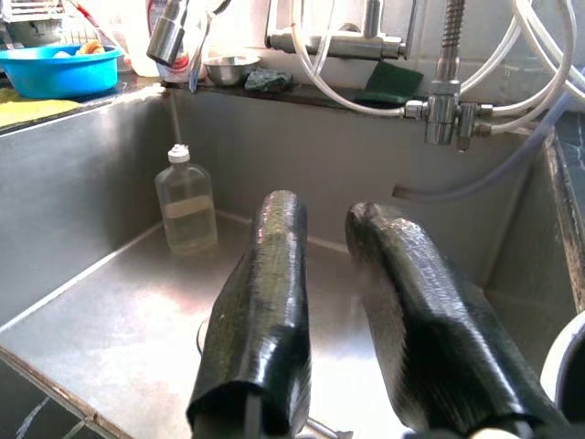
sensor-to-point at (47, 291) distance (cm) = 49.8
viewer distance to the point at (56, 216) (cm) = 48.3
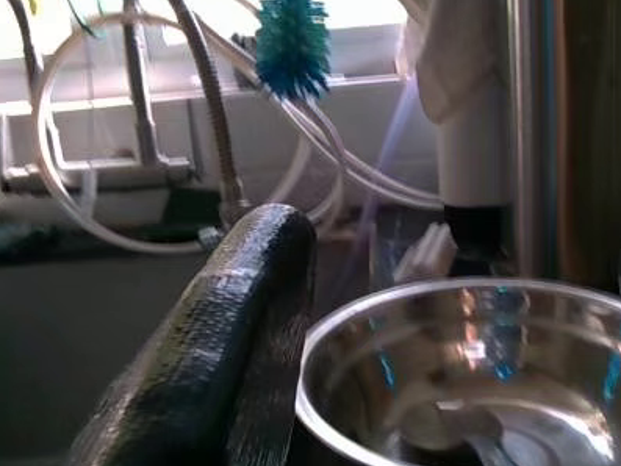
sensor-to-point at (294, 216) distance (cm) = 9.4
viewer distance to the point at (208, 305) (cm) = 6.9
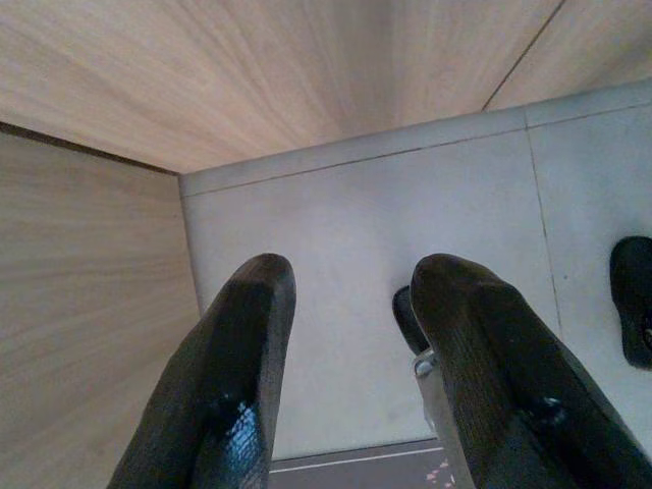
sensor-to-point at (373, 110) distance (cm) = 53.1
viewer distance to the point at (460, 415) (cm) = 7.6
